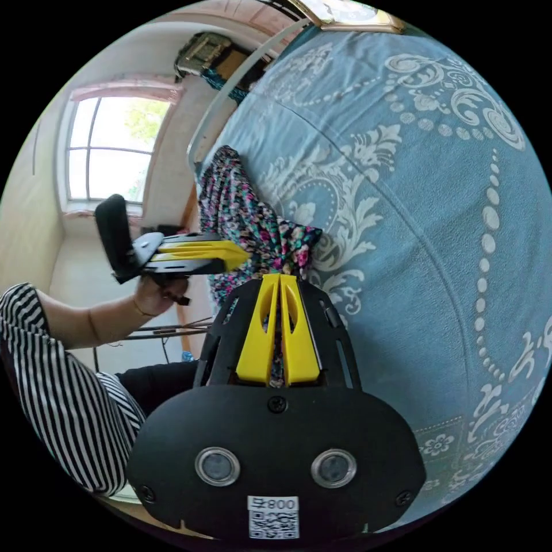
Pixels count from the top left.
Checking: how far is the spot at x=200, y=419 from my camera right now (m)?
0.037 meters
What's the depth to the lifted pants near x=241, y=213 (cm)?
23.4 centimeters
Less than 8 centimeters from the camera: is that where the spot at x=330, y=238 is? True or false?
false
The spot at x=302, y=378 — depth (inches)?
2.3 inches
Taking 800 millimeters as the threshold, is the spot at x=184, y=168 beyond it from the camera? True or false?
true
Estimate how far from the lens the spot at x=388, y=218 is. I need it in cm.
10.8 centimeters
